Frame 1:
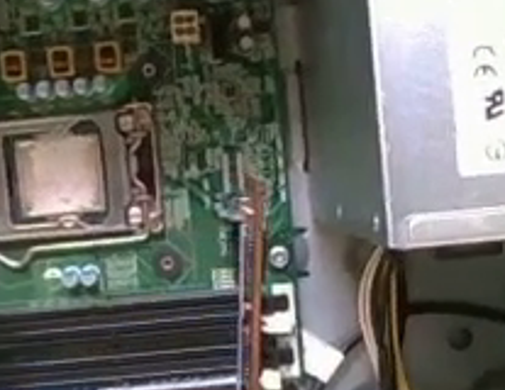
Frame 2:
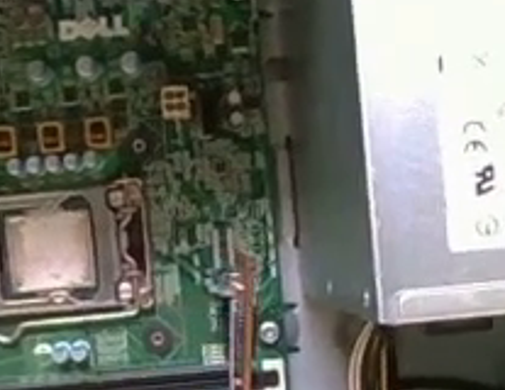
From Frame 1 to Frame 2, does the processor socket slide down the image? yes
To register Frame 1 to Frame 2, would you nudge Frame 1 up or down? down
